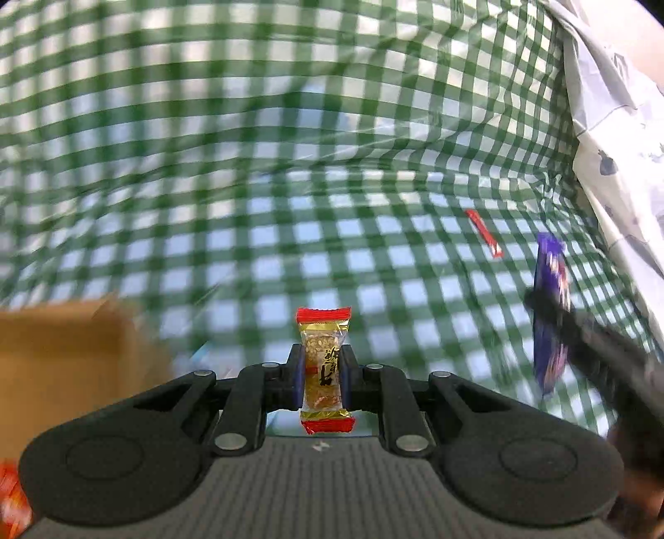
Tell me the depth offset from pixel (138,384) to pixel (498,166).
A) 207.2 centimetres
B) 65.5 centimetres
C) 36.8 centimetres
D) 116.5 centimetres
C

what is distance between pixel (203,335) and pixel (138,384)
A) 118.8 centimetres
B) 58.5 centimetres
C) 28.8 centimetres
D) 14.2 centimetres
D

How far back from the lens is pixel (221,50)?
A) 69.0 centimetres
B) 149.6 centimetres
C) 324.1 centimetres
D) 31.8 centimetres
D

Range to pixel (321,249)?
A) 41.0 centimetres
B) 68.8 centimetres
A

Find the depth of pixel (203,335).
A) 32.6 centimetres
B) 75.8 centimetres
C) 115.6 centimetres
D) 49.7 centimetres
A

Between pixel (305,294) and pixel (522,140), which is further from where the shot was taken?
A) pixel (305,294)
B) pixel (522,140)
B

